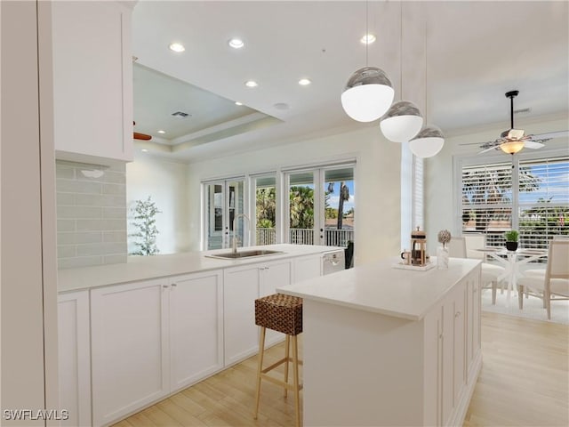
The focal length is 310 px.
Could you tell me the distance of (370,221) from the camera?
484cm

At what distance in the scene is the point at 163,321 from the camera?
6.83 ft

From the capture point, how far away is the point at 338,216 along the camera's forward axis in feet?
17.6

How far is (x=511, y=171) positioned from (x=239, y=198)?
510 centimetres

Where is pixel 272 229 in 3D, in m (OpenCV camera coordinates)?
(-0.24, 0.31, 6.29)

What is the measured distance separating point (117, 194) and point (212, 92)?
5.84ft

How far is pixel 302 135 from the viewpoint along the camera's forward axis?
5.54 meters

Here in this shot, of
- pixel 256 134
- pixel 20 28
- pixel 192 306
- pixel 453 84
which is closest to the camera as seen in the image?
pixel 20 28

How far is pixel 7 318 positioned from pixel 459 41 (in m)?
3.30

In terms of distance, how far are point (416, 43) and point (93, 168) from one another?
112 inches

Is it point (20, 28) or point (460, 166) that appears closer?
point (20, 28)

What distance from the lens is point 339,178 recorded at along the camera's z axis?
5348 mm

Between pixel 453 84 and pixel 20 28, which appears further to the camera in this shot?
pixel 453 84

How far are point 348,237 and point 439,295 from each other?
3770 millimetres

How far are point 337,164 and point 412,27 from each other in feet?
9.28

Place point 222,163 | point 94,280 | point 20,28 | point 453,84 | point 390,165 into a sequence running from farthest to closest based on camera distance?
point 222,163, point 390,165, point 453,84, point 94,280, point 20,28

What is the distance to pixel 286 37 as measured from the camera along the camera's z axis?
2574 millimetres

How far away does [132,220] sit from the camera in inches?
269

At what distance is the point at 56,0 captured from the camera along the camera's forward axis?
5.88 feet

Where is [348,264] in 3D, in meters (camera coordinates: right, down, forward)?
(1.07, 0.86, 5.27)

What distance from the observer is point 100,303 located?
5.83 ft

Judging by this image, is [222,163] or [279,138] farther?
[222,163]

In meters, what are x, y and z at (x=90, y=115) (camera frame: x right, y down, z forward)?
(-1.20, -0.61, 1.93)
